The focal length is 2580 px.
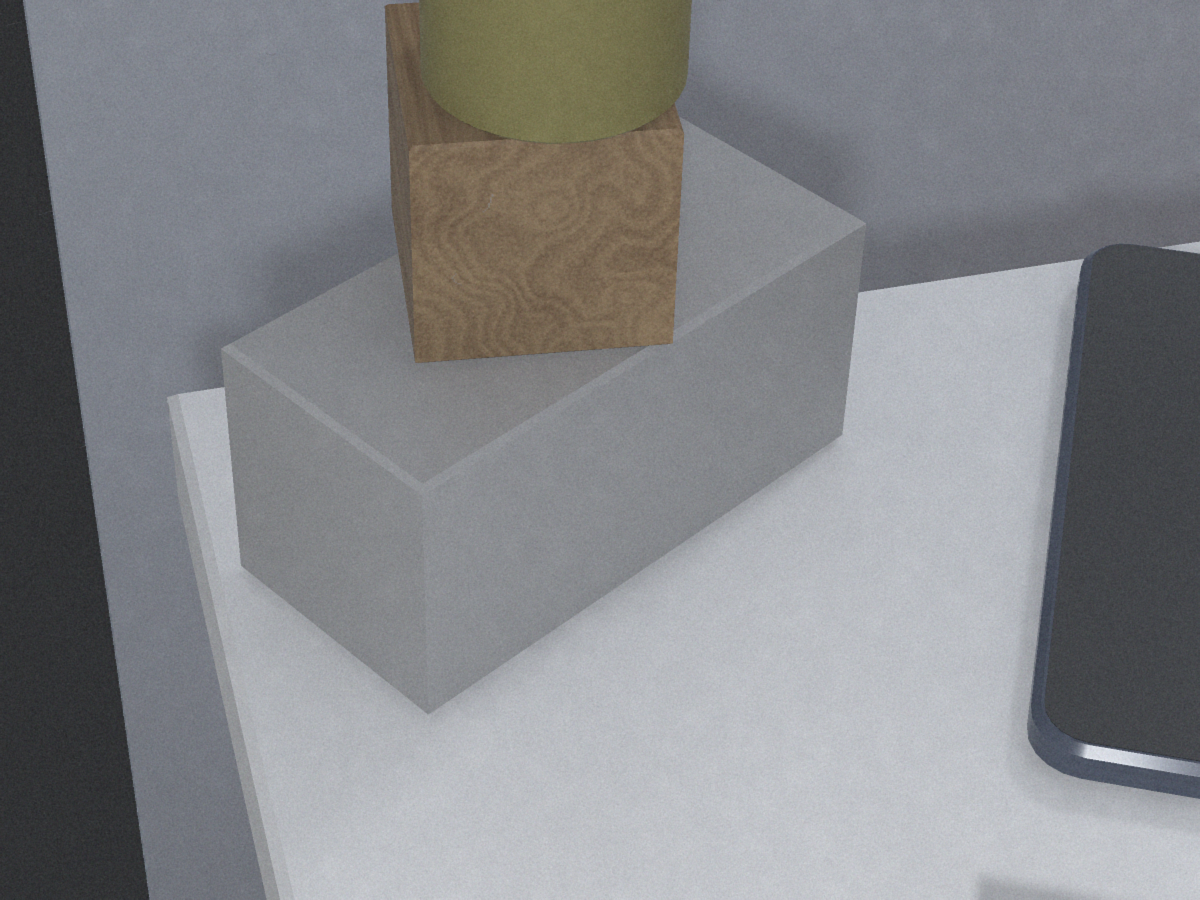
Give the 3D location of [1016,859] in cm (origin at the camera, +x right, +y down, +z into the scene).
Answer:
(6.6, 6.5, 40.7)

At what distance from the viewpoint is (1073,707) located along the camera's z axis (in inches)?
16.57

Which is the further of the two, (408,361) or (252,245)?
(252,245)

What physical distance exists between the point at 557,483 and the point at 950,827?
0.275 feet

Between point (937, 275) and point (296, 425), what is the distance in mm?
437

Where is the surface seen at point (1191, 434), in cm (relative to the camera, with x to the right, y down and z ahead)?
(10.9, -0.3, 47.4)

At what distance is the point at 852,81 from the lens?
0.759m

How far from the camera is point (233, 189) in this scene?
0.726 meters

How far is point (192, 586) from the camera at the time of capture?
81.9 centimetres

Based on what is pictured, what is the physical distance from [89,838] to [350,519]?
0.811 m

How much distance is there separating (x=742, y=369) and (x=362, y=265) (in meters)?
0.327

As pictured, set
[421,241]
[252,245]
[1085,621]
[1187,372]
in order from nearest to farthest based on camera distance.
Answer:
1. [421,241]
2. [1085,621]
3. [1187,372]
4. [252,245]

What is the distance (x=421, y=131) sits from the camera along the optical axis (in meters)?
0.392

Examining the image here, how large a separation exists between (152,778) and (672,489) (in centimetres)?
46.6

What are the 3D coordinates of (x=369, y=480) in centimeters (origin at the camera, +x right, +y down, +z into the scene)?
(-3.6, 0.5, 40.4)

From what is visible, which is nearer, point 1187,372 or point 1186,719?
point 1186,719

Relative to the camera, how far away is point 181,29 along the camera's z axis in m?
0.689

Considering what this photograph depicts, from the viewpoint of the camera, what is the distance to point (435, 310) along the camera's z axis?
0.409 meters

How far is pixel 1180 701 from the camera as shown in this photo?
42.3cm

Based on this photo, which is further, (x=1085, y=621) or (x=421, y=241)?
(x=1085, y=621)

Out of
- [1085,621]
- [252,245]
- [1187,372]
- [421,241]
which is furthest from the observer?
[252,245]

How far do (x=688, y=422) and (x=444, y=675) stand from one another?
0.199 feet

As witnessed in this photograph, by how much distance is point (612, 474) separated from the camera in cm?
43.1
